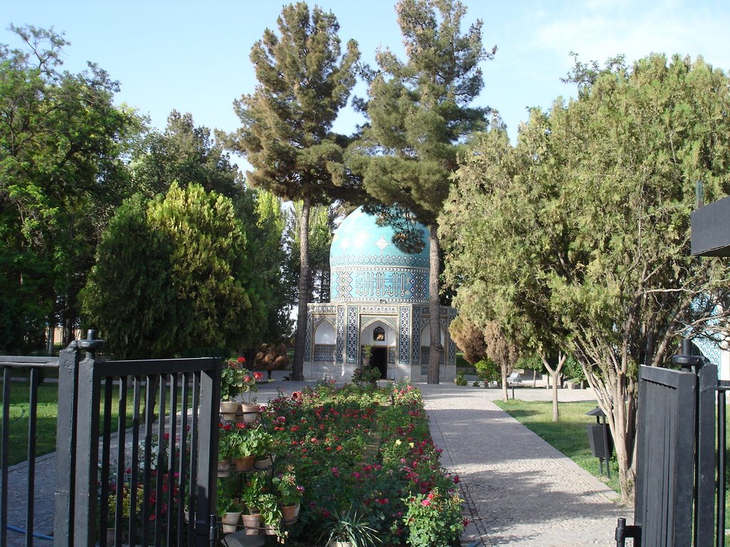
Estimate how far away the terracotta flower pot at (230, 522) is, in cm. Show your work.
Opposite edges: (231, 511), (231, 533)
Physical size ≈ 16.7 cm
Apparent size = 533 - 511 = 22 px
Focal length ≈ 750 px
Depth = focal length · physical size / apparent size = 750 · 16.7 / 22 = 569.3 cm
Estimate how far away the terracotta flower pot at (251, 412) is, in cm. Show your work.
Opposite edges: (250, 403), (250, 423)
Physical size ≈ 17.3 cm
Apparent size = 423 - 403 = 20 px
Depth = focal length · physical size / apparent size = 750 · 17.3 / 20 = 648.8 cm
